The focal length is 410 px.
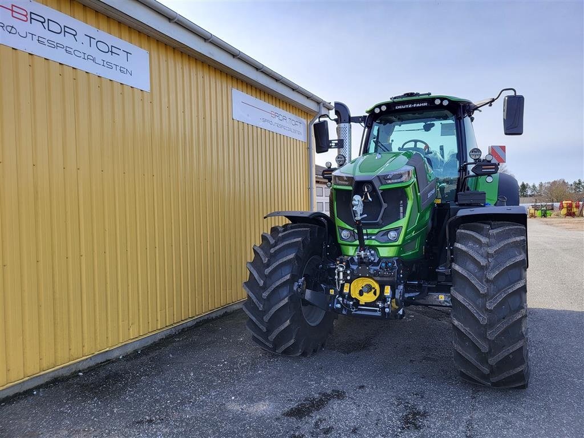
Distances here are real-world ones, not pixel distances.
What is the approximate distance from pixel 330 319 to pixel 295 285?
2.92 feet

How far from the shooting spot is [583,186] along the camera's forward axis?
60156 mm

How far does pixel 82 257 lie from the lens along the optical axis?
4145mm

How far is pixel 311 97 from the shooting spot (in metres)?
8.46

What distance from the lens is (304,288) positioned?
4016 millimetres

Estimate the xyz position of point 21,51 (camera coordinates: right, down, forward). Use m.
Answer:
(-2.40, -1.49, 3.63)

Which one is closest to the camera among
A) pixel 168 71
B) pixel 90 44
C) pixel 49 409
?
pixel 49 409

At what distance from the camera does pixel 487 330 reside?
10.4 feet

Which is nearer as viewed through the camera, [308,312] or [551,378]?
[551,378]

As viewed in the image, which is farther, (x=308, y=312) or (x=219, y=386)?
(x=308, y=312)

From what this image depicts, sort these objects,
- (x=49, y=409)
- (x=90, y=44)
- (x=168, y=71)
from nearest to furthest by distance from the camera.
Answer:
(x=49, y=409) → (x=90, y=44) → (x=168, y=71)

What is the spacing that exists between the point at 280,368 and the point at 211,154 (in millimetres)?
3257

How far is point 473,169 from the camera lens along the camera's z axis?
14.6 ft

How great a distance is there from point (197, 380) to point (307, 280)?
143cm

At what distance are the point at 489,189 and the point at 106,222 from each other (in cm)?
464

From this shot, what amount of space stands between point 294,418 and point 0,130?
3406 mm

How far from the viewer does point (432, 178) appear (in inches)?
170

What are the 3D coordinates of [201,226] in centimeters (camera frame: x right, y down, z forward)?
(-127, 10, 577)

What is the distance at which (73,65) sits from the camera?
4066 mm

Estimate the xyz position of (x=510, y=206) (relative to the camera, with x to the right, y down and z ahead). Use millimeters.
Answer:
(1981, -111, 3703)

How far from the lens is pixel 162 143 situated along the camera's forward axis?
516 cm

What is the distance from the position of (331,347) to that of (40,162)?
3.53 m

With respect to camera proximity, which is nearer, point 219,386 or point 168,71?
point 219,386
